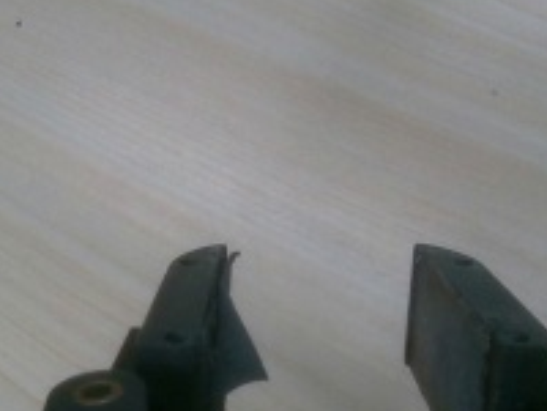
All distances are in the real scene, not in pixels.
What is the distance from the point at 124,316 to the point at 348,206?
0.289ft

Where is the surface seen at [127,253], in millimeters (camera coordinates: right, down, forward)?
(-54, 18, 218)

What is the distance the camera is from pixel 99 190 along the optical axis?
0.749 feet

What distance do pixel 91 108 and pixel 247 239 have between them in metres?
0.088

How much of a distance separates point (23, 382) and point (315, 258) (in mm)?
113

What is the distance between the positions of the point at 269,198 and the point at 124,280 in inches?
2.38

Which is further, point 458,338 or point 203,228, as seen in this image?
point 203,228

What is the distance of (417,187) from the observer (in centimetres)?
20.2

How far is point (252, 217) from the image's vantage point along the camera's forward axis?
0.212m

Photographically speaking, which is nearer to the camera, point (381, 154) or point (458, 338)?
point (458, 338)

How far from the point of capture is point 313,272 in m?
0.201

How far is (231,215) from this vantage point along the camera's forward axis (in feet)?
0.701

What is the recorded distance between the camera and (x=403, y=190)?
0.203 m

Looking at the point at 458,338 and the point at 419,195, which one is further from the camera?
the point at 419,195

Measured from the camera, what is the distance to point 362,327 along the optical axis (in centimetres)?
19.1

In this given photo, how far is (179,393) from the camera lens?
74 millimetres

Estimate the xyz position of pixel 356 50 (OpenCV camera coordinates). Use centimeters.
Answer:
(3.0, -5.6, 22.3)

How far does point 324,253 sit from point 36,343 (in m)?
0.109

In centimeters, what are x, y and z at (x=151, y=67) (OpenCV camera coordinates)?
(-4.9, -5.5, 24.1)

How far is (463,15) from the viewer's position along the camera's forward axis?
0.217 meters

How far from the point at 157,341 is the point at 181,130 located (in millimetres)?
161
